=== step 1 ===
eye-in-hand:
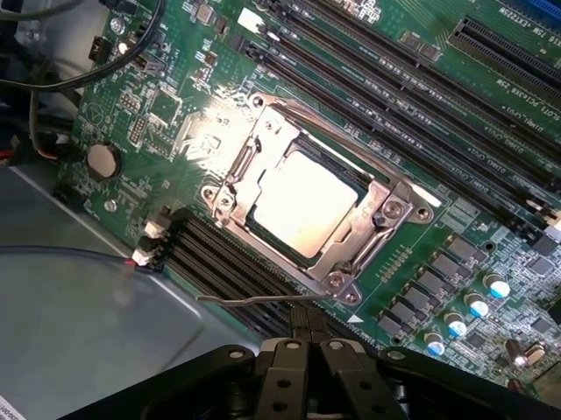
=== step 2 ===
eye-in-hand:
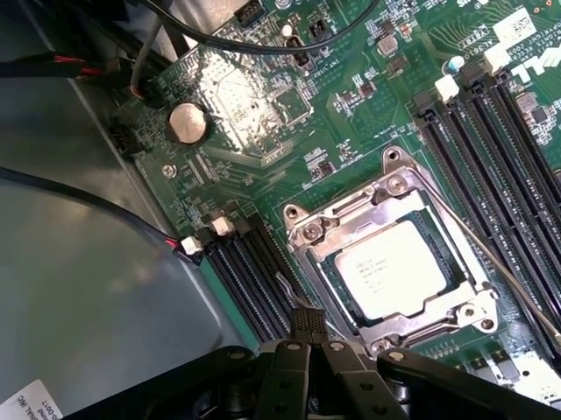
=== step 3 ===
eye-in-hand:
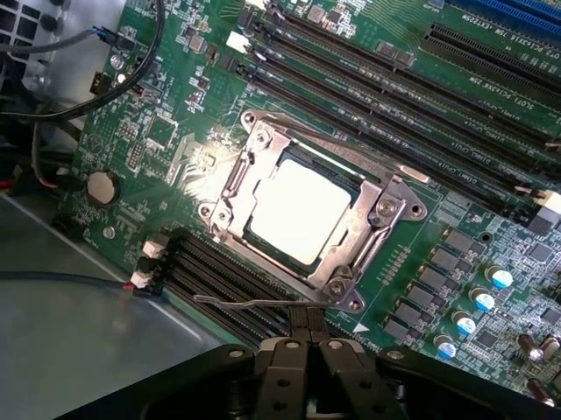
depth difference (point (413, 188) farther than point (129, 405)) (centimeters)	8.4
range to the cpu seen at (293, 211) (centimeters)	16.9
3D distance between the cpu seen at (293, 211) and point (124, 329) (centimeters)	10.7
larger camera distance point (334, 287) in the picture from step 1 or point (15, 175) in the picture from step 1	point (15, 175) in the picture from step 1
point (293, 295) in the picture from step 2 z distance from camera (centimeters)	17.8
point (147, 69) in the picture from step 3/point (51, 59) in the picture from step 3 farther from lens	point (51, 59) in the picture from step 3
